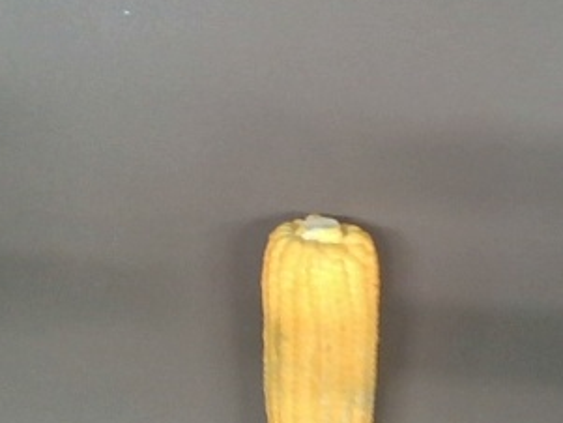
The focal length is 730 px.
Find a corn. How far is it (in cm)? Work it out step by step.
Position in the image: (318, 261)
Edges: (264, 379), (375, 379)
Apparent span = 375 - 264 = 111 px
True span ≈ 4.9 cm
Distance from the camera = focal length · true span / apparent span = 730 · 4.9 / 111 = 32.2 cm
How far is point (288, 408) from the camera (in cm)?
31.6
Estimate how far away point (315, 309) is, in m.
0.300
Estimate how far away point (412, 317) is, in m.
0.346
